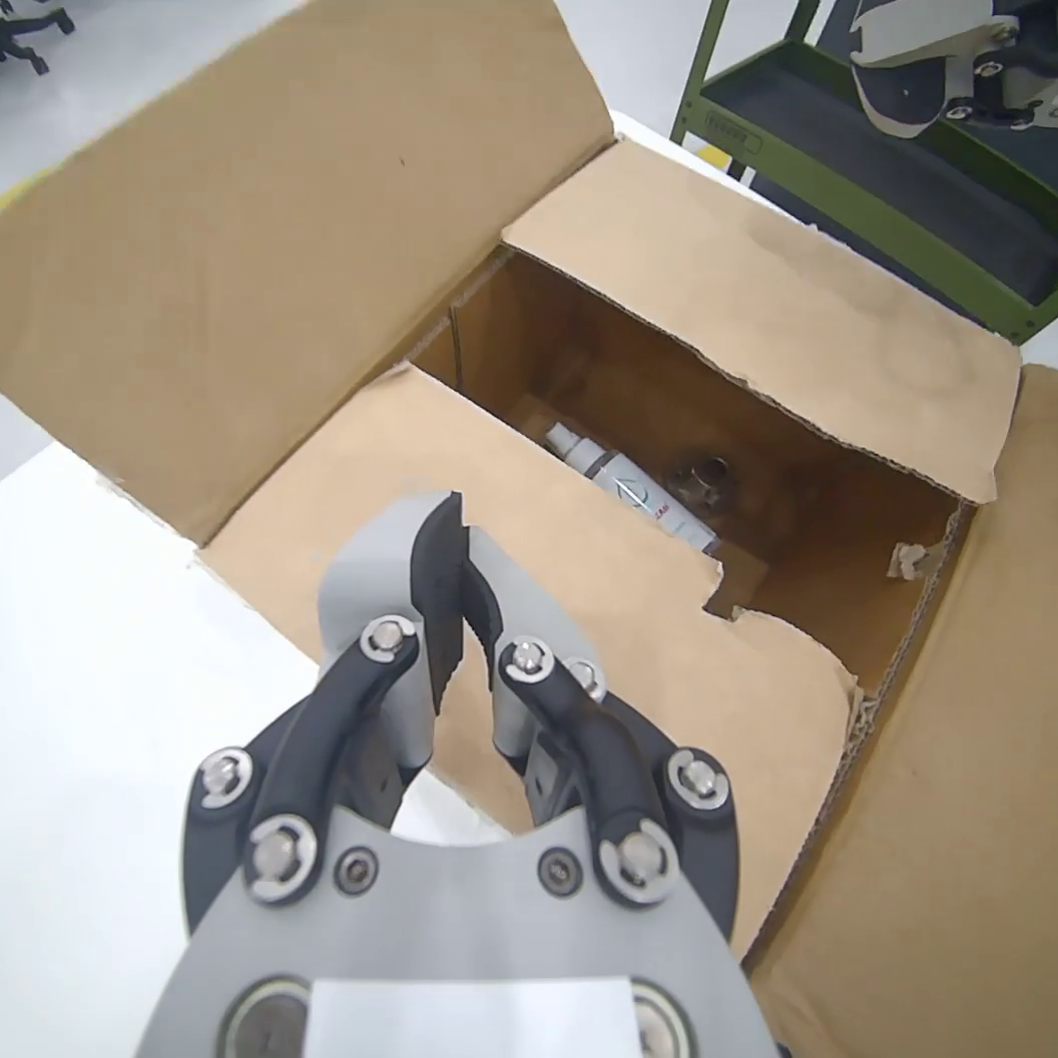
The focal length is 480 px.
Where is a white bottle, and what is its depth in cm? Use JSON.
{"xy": [598, 464], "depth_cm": 33.6}
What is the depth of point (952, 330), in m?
0.205
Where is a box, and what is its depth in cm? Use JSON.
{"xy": [443, 214], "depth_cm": 21.4}
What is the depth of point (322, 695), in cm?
8.1
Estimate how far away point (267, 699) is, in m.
0.317
